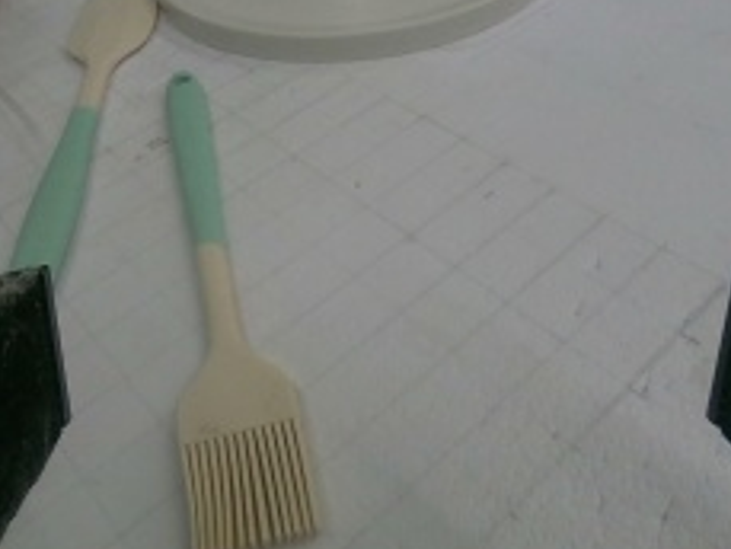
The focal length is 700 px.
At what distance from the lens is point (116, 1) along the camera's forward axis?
13.21 inches

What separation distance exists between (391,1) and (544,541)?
228 mm

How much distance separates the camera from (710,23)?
0.952 feet

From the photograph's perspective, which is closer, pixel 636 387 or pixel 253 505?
pixel 253 505

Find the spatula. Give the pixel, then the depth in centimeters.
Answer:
(71, 142), 25.9 centimeters

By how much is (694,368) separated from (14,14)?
0.348 meters

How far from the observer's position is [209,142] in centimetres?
25.4

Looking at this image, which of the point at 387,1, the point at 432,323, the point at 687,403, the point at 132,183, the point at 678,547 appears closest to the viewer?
the point at 678,547

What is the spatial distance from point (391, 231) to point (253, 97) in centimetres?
9.6

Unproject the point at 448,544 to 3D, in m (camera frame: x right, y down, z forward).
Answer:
(0.018, 0.061, 0.159)

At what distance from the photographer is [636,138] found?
0.246m

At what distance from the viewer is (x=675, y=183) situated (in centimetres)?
23.1

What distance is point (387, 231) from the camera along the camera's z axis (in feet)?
0.736

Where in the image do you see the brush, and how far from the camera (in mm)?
(225, 362), 187 mm

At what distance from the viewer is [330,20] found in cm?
29.4

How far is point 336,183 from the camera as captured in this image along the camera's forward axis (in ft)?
0.789

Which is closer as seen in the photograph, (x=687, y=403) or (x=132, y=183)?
(x=687, y=403)

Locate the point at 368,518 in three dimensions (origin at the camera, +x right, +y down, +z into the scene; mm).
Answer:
(0, 57, 163)

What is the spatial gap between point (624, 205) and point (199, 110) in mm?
158
